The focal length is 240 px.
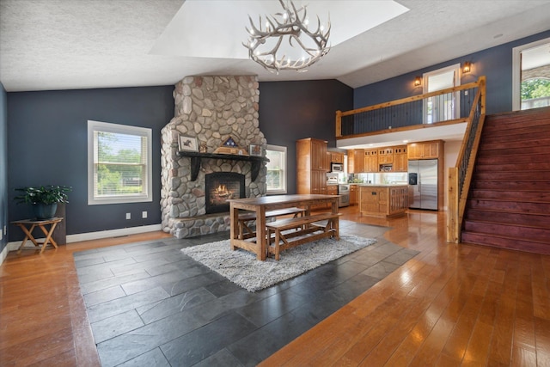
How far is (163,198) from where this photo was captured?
492 cm

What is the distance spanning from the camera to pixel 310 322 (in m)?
1.79

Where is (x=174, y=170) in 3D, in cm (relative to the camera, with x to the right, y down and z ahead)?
(-189, -24, 457)

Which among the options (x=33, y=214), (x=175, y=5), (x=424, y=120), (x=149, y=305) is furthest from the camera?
(x=424, y=120)

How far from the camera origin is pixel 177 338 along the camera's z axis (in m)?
1.63

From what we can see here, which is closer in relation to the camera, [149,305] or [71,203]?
[149,305]

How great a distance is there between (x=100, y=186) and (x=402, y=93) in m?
9.35

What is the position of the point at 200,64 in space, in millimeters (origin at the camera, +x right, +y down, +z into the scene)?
(-1306, -2084, 4293)

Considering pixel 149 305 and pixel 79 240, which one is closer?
pixel 149 305

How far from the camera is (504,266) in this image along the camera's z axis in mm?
2902

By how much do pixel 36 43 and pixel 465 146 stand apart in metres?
6.46

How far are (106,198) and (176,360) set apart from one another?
12.7 ft

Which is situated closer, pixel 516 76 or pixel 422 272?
pixel 422 272

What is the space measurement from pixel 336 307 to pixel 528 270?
2.47 meters

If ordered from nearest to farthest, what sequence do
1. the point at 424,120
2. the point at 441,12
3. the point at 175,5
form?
the point at 175,5, the point at 441,12, the point at 424,120

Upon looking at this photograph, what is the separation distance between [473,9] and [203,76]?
550 cm

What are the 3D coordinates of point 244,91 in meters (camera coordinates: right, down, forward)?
(-0.70, -2.12, 5.63)

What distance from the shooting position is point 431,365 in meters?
1.37

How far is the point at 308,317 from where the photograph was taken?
1.86 meters

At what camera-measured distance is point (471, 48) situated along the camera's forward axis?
703 centimetres

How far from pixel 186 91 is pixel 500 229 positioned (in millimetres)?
5851

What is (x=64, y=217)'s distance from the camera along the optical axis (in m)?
3.85

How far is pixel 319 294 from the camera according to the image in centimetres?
224
